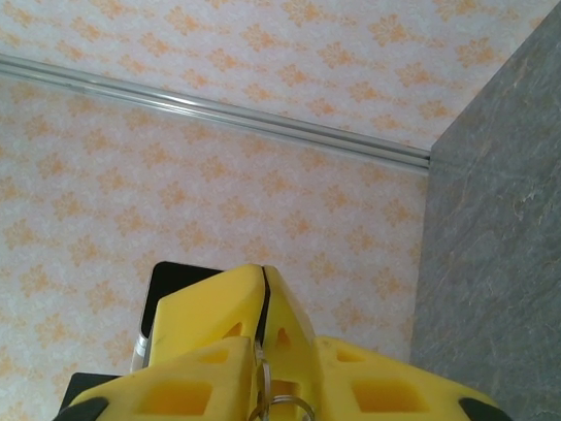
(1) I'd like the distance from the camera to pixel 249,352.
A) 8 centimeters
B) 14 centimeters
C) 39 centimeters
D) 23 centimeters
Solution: A
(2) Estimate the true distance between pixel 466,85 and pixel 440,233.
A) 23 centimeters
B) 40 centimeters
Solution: A
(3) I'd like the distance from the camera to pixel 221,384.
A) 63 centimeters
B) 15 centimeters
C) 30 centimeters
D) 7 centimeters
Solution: D
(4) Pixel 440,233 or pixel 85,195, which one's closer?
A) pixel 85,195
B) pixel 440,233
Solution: B
